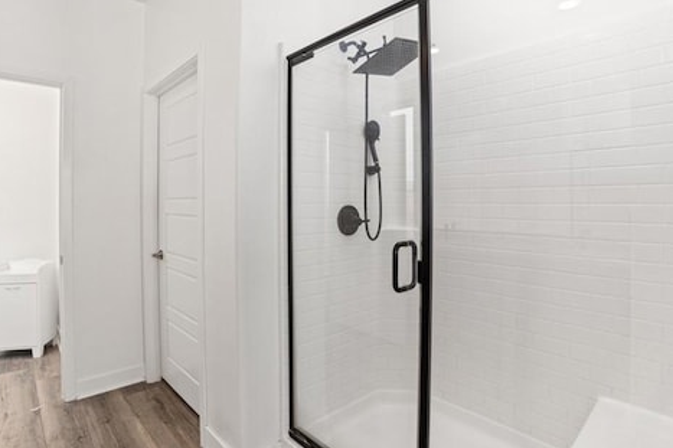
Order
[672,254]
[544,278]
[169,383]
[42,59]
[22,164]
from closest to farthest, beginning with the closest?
[672,254] → [544,278] → [42,59] → [169,383] → [22,164]

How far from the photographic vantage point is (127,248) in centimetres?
260

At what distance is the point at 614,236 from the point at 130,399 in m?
2.79

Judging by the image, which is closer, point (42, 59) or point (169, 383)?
point (42, 59)

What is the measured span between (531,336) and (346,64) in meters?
1.53

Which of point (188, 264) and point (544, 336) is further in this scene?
point (188, 264)

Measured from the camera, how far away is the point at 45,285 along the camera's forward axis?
10.2ft

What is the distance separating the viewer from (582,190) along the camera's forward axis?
66.2 inches

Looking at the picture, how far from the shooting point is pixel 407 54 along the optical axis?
1466mm

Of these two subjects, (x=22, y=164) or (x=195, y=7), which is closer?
(x=195, y=7)

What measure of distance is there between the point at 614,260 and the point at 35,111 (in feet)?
14.6

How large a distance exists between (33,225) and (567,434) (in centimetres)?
427

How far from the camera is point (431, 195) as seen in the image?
140 cm

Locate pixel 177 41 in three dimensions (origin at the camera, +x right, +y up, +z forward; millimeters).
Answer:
(-942, 1084, 2140)

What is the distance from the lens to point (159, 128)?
8.62 feet

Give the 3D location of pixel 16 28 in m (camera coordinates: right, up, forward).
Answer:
(-1.93, 1.18, 2.11)

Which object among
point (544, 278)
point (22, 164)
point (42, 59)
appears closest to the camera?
point (544, 278)

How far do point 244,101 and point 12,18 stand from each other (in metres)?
1.73

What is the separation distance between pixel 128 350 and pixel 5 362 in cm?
122

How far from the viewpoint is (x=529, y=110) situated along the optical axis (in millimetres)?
1804

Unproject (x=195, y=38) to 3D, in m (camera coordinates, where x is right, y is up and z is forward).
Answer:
(-0.77, 1.01, 1.96)

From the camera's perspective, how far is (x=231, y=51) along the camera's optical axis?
5.53 ft

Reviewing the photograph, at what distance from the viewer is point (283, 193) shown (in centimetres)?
183
